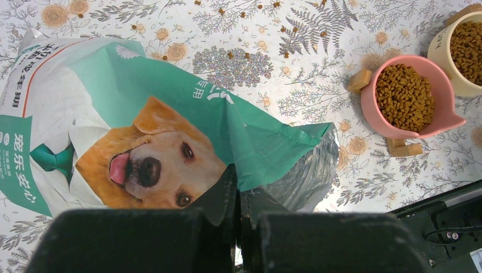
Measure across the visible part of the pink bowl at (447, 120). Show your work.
Physical size ≈ 13.1 cm
Edges: (364, 116), (450, 82)
Apparent size = √((450 - 364)² + (116 - 82)²) = 92 px
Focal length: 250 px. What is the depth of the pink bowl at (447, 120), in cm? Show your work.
Depth = focal length · physical size / apparent size = 250 · 13.1 / 92 = 35.6 cm
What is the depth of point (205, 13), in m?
0.410
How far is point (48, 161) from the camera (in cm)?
21.1
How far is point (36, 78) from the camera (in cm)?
23.1
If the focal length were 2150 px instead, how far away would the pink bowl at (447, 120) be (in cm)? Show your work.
Depth = focal length · physical size / apparent size = 2150 · 13.1 / 92 = 306.1 cm
